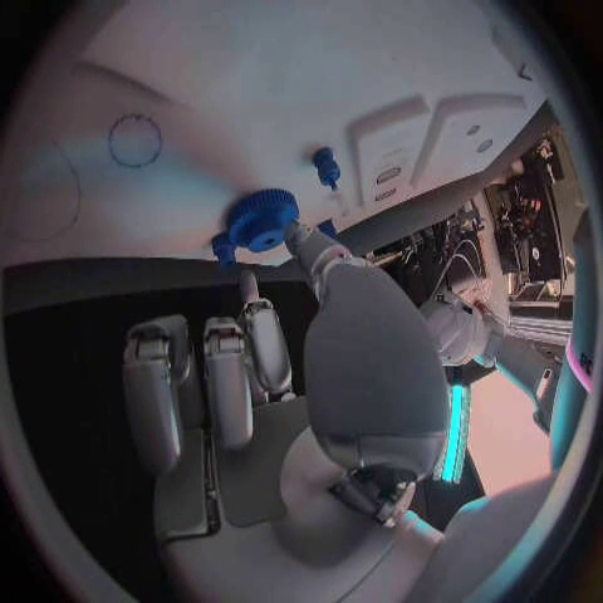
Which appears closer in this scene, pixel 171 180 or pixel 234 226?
pixel 171 180

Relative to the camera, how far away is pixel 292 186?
4.56 inches

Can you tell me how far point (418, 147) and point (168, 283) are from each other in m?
0.296

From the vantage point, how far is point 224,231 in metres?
0.134

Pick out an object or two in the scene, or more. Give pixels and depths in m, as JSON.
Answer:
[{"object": "gear", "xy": [261, 220], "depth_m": 0.118}]

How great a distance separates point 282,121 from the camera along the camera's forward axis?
63mm

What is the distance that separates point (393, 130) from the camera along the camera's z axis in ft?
0.251

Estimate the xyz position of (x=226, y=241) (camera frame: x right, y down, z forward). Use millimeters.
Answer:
(-58, -40, 132)

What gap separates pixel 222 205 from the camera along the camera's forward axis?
10.4cm

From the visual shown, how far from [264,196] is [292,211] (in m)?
0.025

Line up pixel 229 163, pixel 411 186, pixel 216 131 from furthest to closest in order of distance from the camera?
pixel 411 186
pixel 229 163
pixel 216 131

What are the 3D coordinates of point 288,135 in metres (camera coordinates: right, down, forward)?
(-0.004, -0.069, 0.072)

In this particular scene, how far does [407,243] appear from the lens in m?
1.129

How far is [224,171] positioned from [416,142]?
0.455 ft

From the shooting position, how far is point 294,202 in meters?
0.123

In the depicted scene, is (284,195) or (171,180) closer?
(171,180)

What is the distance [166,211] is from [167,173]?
0.090 feet

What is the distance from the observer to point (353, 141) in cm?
8.7
